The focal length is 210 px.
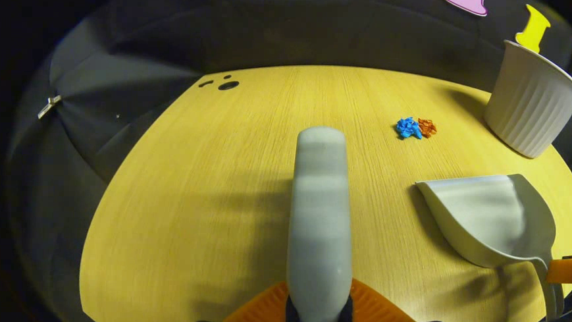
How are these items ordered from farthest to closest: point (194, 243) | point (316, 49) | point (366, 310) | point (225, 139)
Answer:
point (316, 49)
point (225, 139)
point (194, 243)
point (366, 310)

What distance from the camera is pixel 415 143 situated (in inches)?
10.86

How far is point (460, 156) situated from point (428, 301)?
0.255m

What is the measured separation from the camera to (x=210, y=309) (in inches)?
5.53

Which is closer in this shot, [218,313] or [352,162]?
[218,313]

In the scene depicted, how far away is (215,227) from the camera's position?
20.8 centimetres

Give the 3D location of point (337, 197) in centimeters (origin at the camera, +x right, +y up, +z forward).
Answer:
(3.0, -2.4, 11.8)

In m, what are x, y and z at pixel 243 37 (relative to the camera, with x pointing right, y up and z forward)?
(-0.125, 0.371, 0.462)

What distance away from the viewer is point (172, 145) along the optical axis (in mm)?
327

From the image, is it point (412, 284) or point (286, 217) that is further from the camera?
point (286, 217)

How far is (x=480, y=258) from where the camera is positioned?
120 mm

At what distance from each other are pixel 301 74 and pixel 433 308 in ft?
1.852

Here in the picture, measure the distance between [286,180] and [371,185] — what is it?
0.100 metres

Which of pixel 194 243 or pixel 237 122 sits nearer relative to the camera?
pixel 194 243

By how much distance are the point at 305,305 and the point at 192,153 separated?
0.936 feet

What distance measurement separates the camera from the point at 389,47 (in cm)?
43.4

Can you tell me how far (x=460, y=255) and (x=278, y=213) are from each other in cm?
21.0

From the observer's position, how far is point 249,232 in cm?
20.0

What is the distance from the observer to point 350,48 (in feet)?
1.535

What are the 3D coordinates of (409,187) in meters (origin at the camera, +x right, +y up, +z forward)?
(0.147, -0.034, 0.220)

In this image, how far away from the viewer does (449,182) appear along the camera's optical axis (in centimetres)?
20.5

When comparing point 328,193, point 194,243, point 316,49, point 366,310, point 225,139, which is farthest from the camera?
point 316,49

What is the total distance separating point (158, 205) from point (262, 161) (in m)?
0.157
